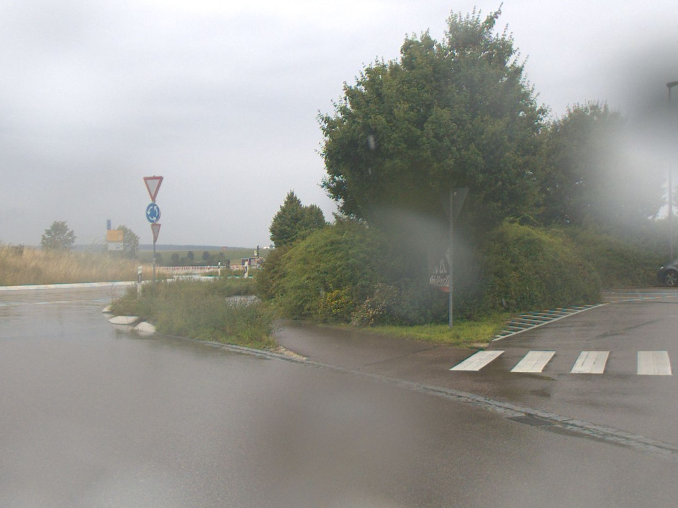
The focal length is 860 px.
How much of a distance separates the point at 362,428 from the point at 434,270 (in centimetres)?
1142

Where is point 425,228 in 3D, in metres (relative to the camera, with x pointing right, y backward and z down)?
(1.84, -18.52, -0.51)

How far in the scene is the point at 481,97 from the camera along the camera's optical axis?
17.7 m

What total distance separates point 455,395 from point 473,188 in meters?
8.43

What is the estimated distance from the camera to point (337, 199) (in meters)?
25.6

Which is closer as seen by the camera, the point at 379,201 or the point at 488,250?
the point at 379,201

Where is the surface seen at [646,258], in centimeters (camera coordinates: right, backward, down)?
(1232, -3534, 18)

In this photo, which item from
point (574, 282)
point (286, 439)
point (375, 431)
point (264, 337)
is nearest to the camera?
point (286, 439)

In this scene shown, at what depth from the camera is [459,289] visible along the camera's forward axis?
18871 millimetres

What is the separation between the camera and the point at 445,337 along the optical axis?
1584 cm

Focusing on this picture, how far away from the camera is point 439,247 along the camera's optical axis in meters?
20.8

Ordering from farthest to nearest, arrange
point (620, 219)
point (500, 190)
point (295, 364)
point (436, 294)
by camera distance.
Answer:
point (620, 219) → point (436, 294) → point (500, 190) → point (295, 364)

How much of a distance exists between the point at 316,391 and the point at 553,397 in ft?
8.96

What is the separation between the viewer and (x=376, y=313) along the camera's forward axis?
757 inches

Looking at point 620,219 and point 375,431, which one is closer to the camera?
point 375,431

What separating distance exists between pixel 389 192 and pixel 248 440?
1160 cm

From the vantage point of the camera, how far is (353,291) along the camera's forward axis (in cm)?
2099

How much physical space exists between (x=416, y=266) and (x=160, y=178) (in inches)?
391

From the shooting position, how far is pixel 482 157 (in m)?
16.7

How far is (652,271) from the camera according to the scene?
35085 millimetres

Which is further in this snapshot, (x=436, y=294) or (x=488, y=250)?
(x=488, y=250)

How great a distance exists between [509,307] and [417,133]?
19.7 ft

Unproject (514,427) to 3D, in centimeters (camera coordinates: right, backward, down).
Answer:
(163, -811, 153)
